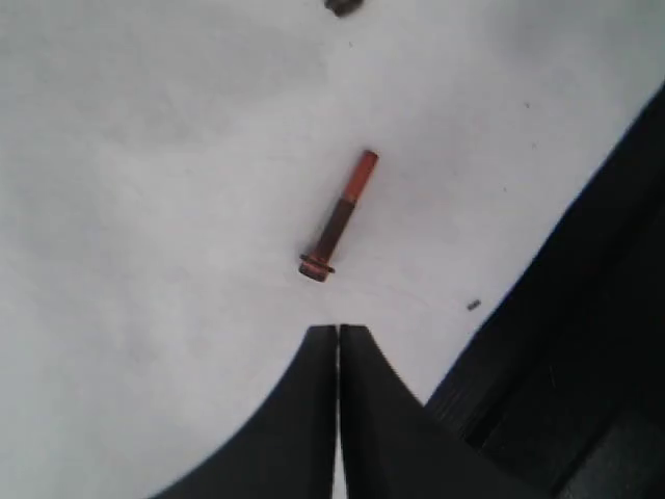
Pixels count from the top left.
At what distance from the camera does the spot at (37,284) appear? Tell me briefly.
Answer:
That's 269 millimeters.
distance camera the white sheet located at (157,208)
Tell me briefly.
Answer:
Roughly 273 millimeters from the viewpoint.
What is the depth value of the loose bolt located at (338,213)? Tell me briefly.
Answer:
I'd estimate 279 millimeters.
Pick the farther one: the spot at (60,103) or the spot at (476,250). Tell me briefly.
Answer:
The spot at (476,250) is more distant.
